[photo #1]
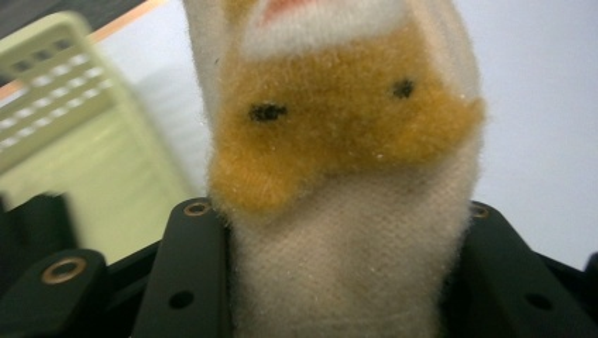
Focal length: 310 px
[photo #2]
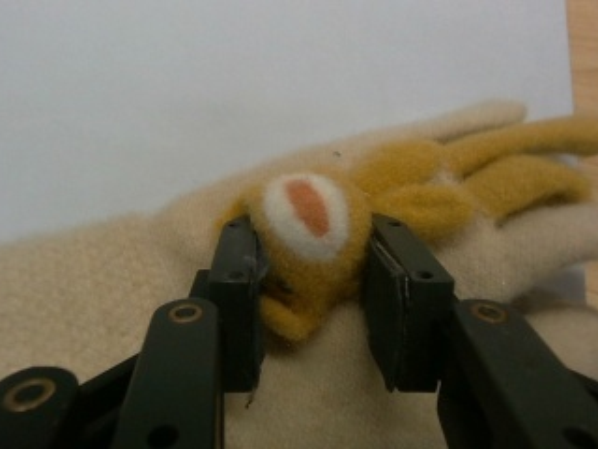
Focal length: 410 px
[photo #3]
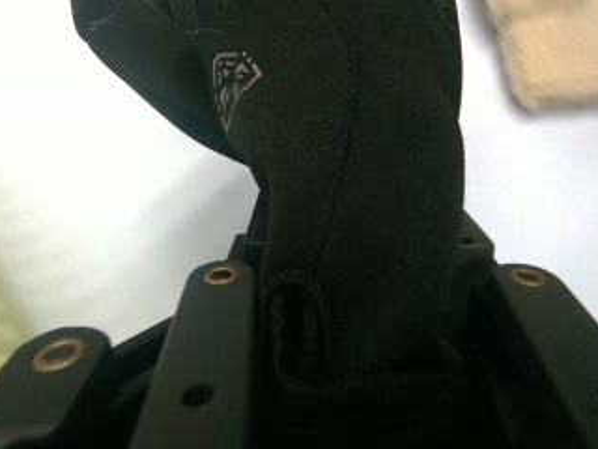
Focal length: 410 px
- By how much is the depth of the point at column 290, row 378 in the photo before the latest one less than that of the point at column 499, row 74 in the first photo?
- 16.0 centimetres
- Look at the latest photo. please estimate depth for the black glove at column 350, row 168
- 7.4 centimetres
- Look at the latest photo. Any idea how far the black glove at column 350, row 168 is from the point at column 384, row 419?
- 4.5 centimetres
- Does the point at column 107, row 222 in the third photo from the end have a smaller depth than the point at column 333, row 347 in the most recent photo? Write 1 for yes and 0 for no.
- 0
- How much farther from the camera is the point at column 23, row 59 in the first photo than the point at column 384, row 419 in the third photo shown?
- 14.4 centimetres
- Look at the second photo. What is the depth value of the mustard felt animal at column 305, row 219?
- 9.9 centimetres
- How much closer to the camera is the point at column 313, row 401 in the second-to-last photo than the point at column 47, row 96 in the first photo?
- 14.1 centimetres
